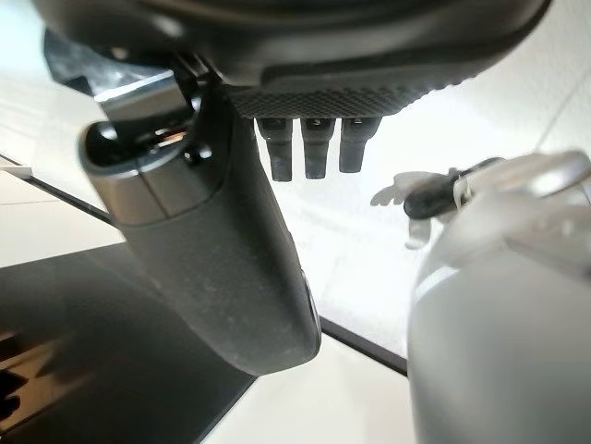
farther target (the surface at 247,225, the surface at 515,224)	the surface at 515,224
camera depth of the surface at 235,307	7.4 cm
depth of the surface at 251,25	4.5 cm
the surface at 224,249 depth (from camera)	6.4 cm
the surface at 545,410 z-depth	10.7 cm
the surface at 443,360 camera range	14.1 cm
